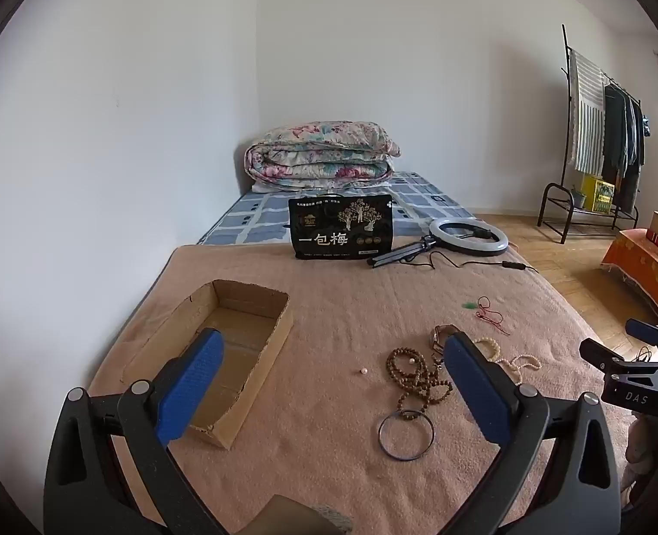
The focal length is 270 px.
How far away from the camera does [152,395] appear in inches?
2.51

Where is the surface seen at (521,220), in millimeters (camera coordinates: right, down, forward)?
(1558, -361, 1730)

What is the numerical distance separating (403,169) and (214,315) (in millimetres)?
1595

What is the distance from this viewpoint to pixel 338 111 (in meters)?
1.48

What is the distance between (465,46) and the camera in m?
1.19

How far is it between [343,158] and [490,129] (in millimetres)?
1254

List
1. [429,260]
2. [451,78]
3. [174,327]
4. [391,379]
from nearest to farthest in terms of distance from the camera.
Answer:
[391,379] → [174,327] → [429,260] → [451,78]

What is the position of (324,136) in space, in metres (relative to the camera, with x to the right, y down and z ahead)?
(-0.021, -0.598, 1.114)

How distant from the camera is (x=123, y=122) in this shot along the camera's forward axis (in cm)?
38.5

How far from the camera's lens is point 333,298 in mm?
517

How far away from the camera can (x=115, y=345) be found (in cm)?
37.2

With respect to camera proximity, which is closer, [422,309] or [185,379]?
[185,379]

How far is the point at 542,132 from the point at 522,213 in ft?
2.45

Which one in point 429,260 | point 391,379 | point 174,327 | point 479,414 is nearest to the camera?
point 479,414

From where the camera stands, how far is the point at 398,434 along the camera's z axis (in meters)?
0.27

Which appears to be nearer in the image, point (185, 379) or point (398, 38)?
point (185, 379)

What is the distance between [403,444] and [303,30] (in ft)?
6.40

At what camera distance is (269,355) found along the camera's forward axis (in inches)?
13.86

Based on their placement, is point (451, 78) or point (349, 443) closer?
point (349, 443)

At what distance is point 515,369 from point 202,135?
3.561 feet

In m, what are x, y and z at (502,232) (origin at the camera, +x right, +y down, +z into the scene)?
(0.545, -0.103, 0.705)

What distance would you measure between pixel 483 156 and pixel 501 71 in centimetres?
73.9

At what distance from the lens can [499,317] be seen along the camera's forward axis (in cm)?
42.9
